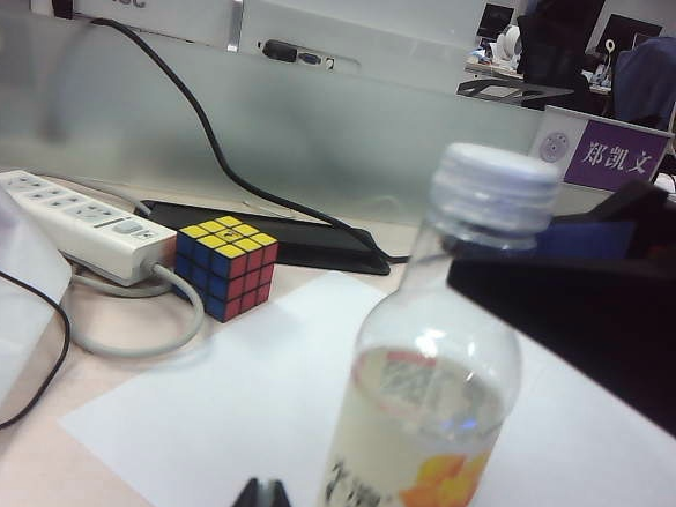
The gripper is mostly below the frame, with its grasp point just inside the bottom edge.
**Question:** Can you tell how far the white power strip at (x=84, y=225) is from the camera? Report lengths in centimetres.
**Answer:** The camera's distance to the white power strip at (x=84, y=225) comes out to 41.1 centimeters.

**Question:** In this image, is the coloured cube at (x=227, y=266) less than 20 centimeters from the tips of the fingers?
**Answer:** no

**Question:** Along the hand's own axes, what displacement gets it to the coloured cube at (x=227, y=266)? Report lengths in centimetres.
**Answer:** The fingertips will meet the coloured cube at (x=227, y=266) after a gripper-frame move of 5.9 centimeters to the left, 9.9 centimeters down and 27.5 centimeters forward.

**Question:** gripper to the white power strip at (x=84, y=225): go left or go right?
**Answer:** Compared with the jaws, the white power strip at (x=84, y=225) is off to the left.

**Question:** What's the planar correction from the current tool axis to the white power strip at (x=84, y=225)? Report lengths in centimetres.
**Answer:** To center the white power strip at (x=84, y=225) on the tool axis, the gripper moves 17.4 centimeters to the left and 8.4 centimeters down.

